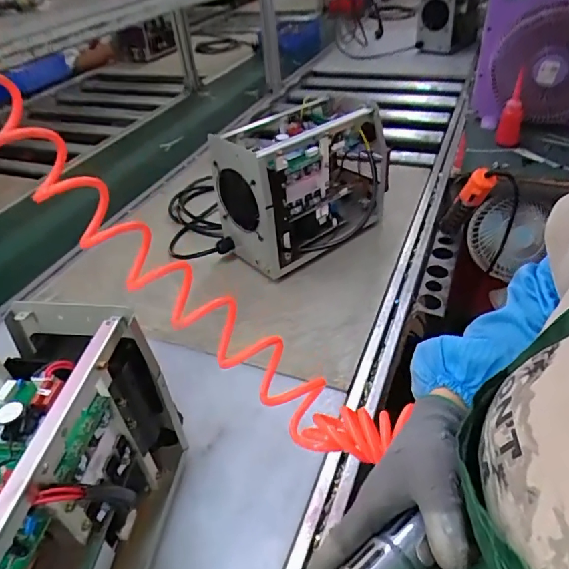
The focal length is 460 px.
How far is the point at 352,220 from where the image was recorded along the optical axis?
938mm

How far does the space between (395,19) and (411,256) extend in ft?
5.01

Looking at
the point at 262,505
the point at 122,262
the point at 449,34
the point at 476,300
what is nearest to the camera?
the point at 262,505

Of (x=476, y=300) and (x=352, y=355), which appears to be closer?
(x=352, y=355)

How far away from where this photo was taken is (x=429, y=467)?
322 millimetres

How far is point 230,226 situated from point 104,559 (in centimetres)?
59.4

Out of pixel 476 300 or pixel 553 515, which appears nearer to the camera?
pixel 553 515

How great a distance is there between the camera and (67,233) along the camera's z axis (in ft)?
3.58

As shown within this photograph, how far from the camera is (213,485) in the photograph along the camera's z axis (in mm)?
552

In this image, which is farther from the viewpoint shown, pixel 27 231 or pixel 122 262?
pixel 27 231

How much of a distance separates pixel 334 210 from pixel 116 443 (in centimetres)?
58.9

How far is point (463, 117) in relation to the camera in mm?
1269

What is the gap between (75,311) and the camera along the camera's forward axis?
1.501ft

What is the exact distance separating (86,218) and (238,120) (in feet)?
1.98

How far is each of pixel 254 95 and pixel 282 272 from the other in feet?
3.02

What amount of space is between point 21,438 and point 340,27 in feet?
5.96

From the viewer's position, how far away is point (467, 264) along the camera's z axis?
1181 millimetres

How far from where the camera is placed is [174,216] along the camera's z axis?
1.01 m

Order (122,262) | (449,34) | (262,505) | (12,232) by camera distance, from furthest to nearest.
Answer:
1. (449,34)
2. (12,232)
3. (122,262)
4. (262,505)

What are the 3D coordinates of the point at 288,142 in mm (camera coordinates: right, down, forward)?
(7, -214, 701)

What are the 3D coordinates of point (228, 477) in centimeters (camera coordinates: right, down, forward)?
(-6.7, 23.3, 56.0)

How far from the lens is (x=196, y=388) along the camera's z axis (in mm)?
668

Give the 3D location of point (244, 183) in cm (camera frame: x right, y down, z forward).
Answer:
(-6.4, -15.9, 73.2)
